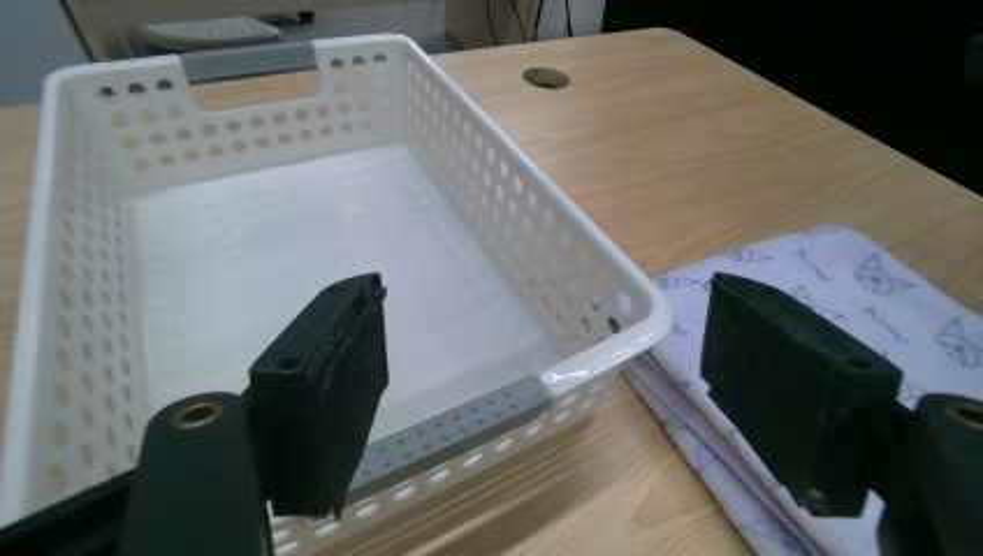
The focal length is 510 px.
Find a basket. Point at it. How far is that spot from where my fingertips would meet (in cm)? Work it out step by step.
Where the fingertips would meet: pixel (534, 311), depth ≈ 11.4 cm
Basket: pixel (209, 211), depth ≈ 32.4 cm
Forward = object depth − fingertip depth = 32.4 − 11.4 = 21.0 cm
Right of the fingertips ≈ -19.2 cm
Down from the fingertips ≈ -5.1 cm
Distance = √(forward² + right² + down²) = √(21.0² + (-19.2)² + (-5.1)²) = 28.9 cm
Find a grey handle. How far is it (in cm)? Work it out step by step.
Location: (223, 63)
Edge pixels: (187, 68), (314, 55)
Size in pixels = √((314 − 187)² + (68 − 55)²) = 128 px
Actual size ≈ 7.6 cm
Distance from the camera = focal length × actual size ÷ size in pixels = 510 × 7.6 ÷ 128 = 30.3 cm
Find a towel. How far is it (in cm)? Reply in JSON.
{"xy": [828, 265], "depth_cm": 30.8}
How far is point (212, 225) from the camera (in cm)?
31.6
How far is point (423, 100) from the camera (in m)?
0.348
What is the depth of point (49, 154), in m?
0.224
